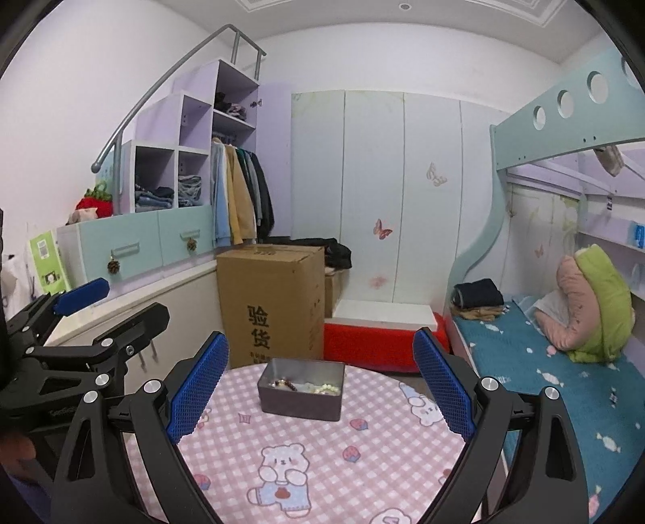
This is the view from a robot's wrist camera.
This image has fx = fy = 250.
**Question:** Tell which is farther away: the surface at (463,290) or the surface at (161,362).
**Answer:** the surface at (463,290)

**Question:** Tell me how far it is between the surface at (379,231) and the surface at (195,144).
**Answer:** 125.8 centimetres

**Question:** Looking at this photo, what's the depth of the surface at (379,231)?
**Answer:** 160.7 centimetres

